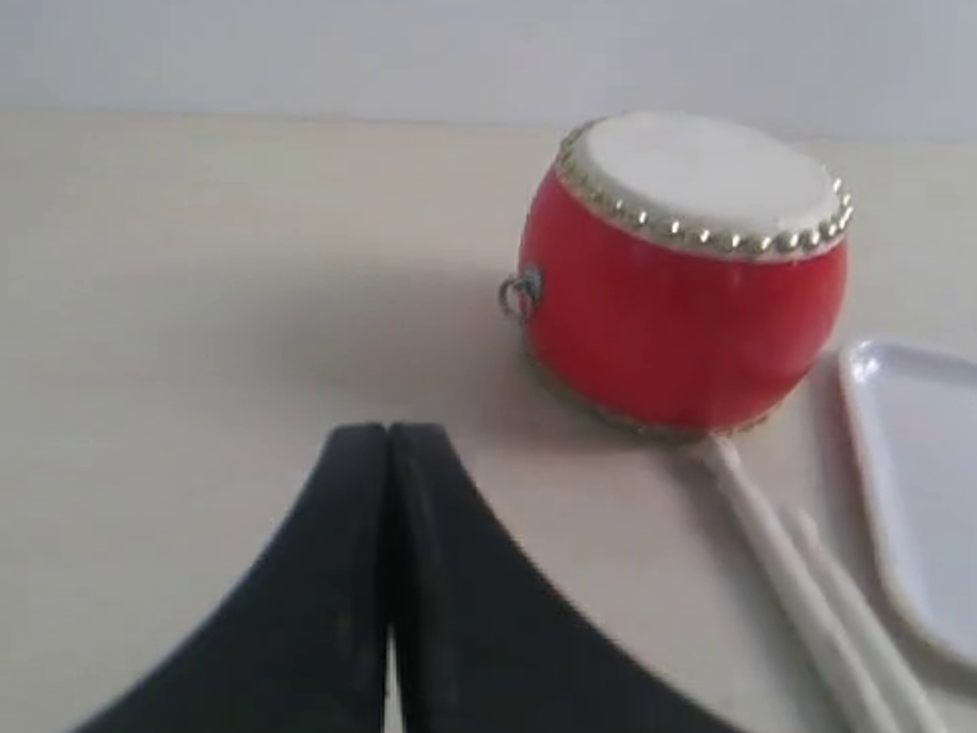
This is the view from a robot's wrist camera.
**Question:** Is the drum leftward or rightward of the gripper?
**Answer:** Right.

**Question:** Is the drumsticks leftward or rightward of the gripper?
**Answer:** Right.

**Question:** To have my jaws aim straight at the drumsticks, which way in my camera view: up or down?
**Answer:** Down.

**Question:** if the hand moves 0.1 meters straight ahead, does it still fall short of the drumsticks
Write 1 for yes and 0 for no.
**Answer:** 1

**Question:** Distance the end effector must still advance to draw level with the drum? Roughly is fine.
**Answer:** 0.25 meters.

